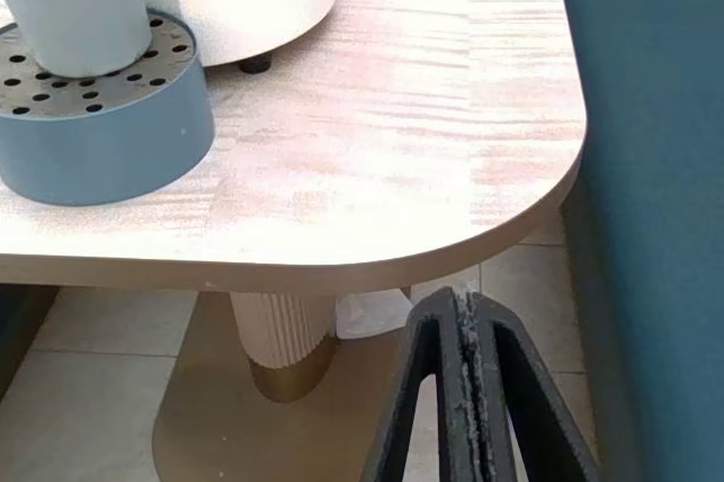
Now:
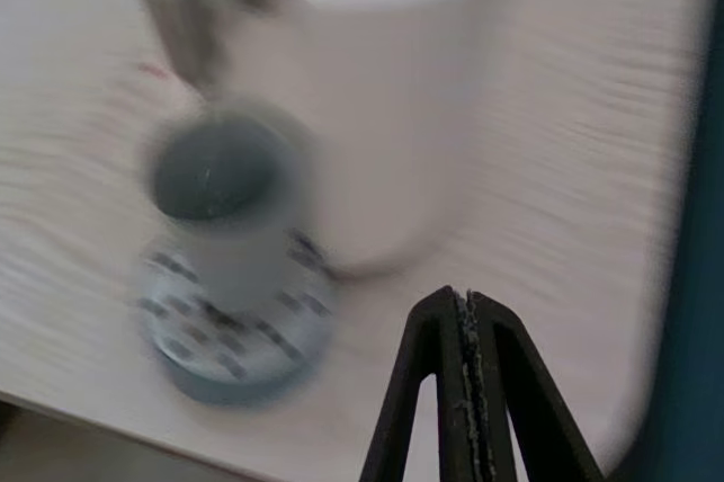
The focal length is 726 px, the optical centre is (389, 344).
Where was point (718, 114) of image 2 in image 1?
[604, 54]
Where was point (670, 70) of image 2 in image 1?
out of view
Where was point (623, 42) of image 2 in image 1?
out of view
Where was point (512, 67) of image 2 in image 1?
out of view
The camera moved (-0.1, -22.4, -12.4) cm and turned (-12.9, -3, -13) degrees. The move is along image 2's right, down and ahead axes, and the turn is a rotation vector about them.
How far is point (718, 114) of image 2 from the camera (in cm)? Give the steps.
In image 1: (604, 54)
Lens distortion: small
With the camera's turn undone = (604, 54) rotated by (12.9, 3, 13) degrees = (764, -93)
Disparity in y = -93 − 114 = -207 px
Pixels from centre = -93 − 344 = -437 px
Depth = (focal length × move down − pixels from centre × move ahead) / disparity = (726 × (-22.4) − (-437) × (-12.4)) / (-207) = (-16262.4 − 5418.8) / (-207) = -21681.2 / (-207) = 104.7 cm
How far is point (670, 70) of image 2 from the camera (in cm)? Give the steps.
In image 1: out of view, so can't triangulate
Estimated depth ≈ 66.7 cm
